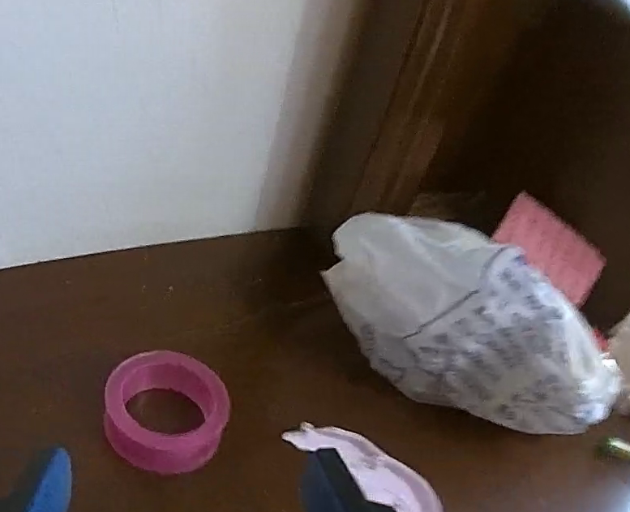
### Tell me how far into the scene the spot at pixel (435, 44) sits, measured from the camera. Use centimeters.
Roughly 23.9 centimeters

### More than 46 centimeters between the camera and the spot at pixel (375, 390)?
No

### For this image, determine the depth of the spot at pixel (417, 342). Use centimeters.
Roughly 20.1 centimeters

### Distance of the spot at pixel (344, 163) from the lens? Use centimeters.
Roughly 27.9 centimeters

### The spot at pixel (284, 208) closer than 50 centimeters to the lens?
Yes

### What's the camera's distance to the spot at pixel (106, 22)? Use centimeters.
Roughly 17.7 centimeters

